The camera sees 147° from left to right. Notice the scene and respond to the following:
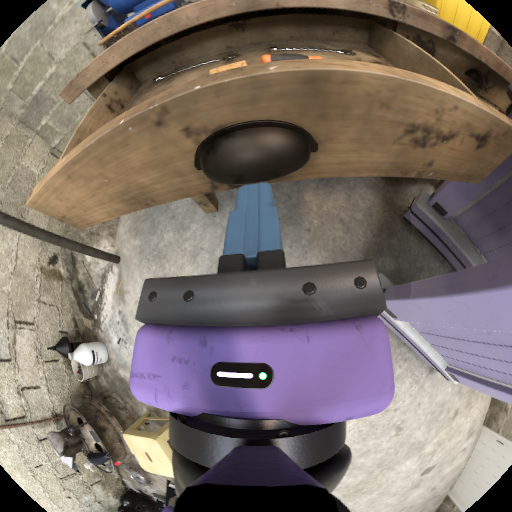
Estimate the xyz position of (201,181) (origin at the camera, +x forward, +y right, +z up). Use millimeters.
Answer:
(179, -53, 72)

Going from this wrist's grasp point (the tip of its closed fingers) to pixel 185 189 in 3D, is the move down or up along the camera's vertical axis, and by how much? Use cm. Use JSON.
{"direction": "up", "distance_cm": 3.6}

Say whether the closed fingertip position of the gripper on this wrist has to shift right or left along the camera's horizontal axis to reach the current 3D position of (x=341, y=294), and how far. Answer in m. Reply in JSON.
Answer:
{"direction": "right", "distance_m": 0.025}

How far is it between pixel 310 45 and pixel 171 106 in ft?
1.431

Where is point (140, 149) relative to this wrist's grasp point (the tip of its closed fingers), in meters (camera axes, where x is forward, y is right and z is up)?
(-0.004, -0.093, 0.052)

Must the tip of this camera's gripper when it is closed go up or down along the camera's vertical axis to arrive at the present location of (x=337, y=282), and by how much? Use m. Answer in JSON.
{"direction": "down", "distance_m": 0.041}

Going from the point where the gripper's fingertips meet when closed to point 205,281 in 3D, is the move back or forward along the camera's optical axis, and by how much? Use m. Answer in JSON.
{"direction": "back", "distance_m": 0.055}

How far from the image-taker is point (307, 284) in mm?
63

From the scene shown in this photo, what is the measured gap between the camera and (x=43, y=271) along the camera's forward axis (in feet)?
2.578

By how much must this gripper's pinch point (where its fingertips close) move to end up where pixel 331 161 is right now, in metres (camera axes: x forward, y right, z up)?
(0.028, 0.065, 0.052)

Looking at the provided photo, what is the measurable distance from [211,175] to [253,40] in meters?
0.450

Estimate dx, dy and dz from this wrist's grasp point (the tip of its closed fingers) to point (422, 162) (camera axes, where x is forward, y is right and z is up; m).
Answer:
(0.008, 0.166, 0.062)

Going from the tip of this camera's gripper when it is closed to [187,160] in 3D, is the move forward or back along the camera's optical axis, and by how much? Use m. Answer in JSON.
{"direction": "forward", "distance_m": 0.020}

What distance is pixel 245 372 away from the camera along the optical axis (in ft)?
0.166

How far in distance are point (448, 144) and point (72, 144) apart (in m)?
0.499

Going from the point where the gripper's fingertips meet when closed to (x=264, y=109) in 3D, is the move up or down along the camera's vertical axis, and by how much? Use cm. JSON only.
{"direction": "up", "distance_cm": 6.1}

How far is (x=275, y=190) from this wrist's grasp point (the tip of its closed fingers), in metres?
0.905

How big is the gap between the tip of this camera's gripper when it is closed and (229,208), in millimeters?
909

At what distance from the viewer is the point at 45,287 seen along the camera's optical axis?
31.03 inches

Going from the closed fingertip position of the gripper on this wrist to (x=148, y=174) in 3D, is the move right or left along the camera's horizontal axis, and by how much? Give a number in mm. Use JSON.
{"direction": "left", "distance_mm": 102}
